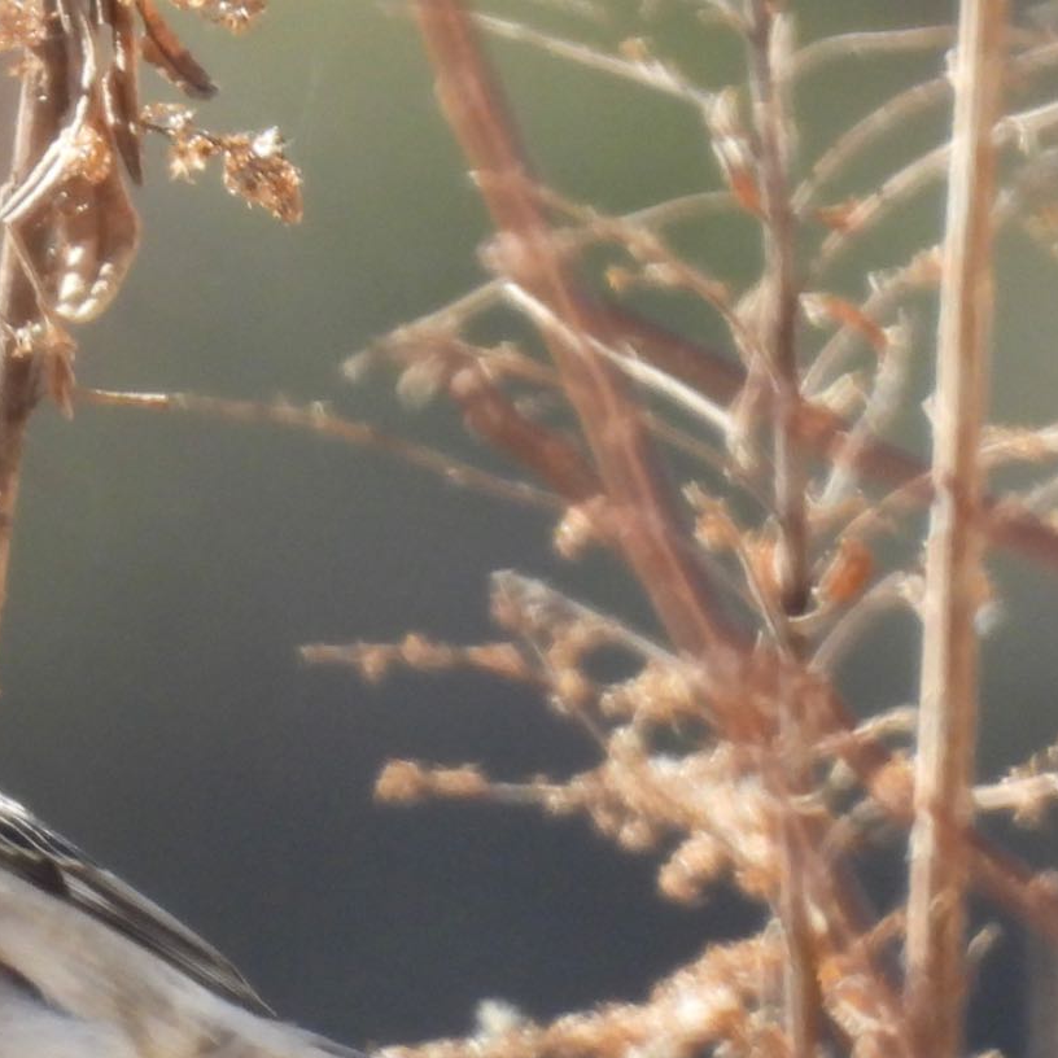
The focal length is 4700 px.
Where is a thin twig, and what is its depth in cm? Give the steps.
Position in the image: (340, 432)
Edge pixels: (74, 394), (558, 501)
Apparent size = √((558 − 74)² + (501 − 394)²) = 496 px
Real size ≈ 6.2 cm
Distance = focal length × real size ÷ apparent size = 4700 × 6.2 ÷ 496 = 58.8 cm
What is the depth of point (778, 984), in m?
0.651
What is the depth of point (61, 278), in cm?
60.8
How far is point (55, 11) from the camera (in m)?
0.600
